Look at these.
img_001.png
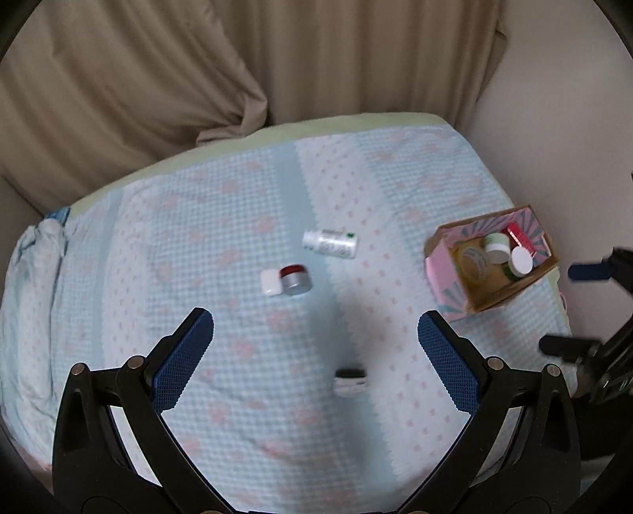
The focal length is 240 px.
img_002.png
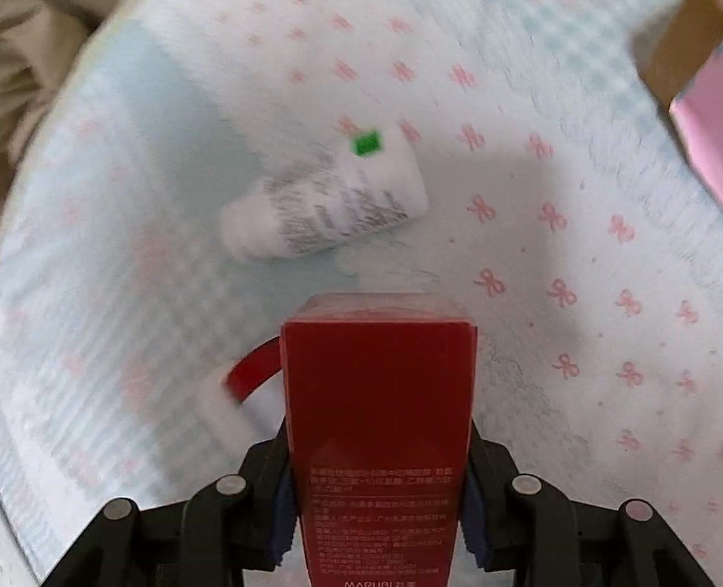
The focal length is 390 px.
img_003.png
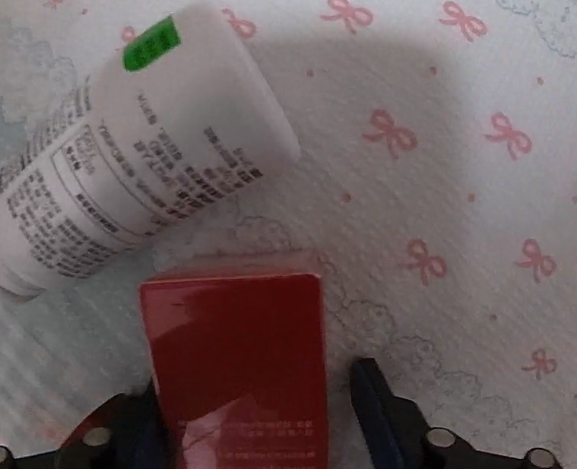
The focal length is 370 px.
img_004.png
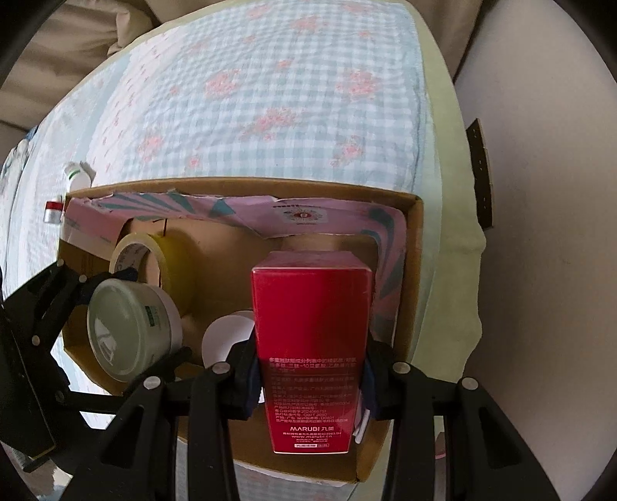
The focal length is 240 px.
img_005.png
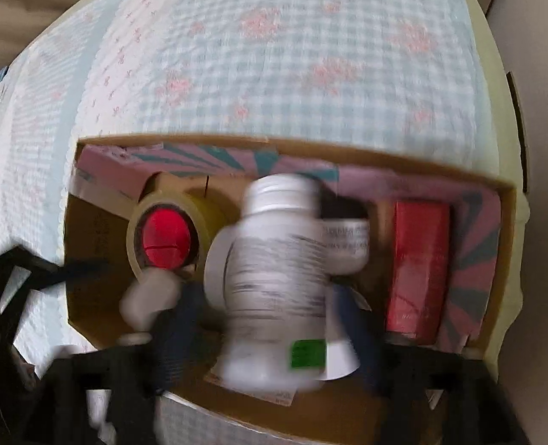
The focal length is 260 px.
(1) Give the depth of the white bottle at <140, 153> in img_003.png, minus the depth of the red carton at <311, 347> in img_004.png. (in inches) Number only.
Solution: -1.0
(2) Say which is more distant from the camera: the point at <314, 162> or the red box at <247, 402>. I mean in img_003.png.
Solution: point at <314, 162>
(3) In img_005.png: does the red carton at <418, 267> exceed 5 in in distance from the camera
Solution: yes
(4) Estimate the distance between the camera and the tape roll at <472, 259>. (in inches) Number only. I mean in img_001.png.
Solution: 18.7
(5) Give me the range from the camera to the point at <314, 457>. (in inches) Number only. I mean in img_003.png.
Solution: 2.9
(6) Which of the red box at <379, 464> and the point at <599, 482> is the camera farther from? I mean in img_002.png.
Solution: point at <599, 482>
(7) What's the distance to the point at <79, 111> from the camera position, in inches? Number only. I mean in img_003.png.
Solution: 2.6
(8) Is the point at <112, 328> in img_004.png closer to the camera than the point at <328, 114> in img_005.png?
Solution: yes
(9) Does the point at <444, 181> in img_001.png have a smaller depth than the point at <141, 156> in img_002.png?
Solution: no
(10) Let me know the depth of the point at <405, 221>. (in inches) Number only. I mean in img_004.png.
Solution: 4.1
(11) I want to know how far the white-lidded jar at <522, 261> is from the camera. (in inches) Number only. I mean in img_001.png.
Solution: 16.1
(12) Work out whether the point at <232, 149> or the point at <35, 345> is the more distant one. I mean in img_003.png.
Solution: point at <35, 345>
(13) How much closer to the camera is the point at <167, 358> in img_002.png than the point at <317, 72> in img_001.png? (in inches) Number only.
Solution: 15.1
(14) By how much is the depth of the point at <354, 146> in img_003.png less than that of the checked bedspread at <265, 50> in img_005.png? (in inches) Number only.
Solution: 5.6
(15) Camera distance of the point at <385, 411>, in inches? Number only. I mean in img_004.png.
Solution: 2.6
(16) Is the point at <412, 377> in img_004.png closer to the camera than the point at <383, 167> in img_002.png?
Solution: yes
